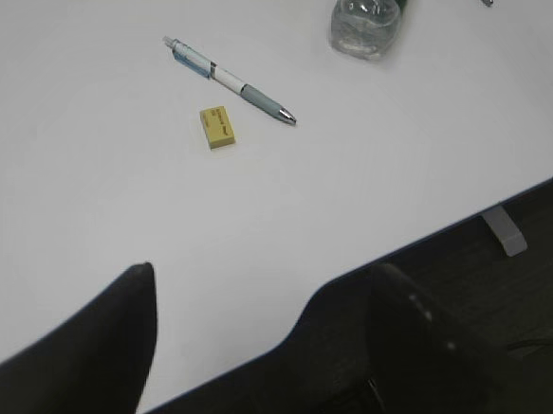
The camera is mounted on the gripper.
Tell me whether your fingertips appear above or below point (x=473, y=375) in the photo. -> above
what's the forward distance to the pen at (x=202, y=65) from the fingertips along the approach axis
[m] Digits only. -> 0.319
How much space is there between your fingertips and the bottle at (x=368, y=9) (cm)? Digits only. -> 33.7
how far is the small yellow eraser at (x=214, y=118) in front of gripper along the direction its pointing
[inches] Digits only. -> 10.7
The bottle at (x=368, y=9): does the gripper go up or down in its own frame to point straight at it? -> up
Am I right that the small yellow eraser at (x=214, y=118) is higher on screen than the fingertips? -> yes
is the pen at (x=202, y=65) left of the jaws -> yes
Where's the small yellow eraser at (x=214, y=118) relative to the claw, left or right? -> left
